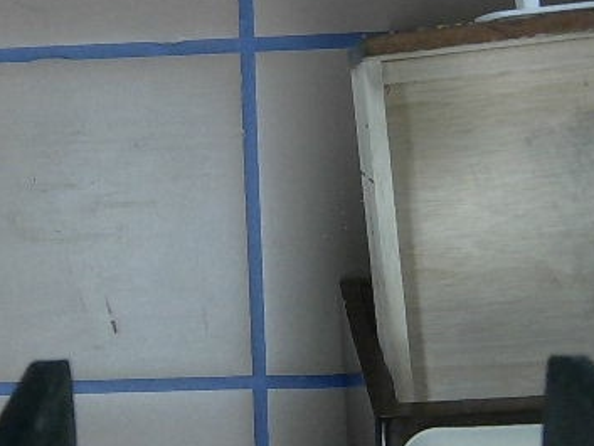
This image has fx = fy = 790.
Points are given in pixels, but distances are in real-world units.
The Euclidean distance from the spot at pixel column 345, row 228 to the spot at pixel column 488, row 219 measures 14.2 centimetres.
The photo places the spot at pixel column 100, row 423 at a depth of 56.5 centimetres.
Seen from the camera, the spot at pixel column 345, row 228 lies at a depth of 53.9 centimetres.
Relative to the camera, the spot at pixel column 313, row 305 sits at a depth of 54.9 centimetres.
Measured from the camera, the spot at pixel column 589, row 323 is 42.1 centimetres away.
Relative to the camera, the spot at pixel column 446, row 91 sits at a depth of 40.6 centimetres.
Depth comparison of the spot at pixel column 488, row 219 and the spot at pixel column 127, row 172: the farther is the spot at pixel column 127, row 172.
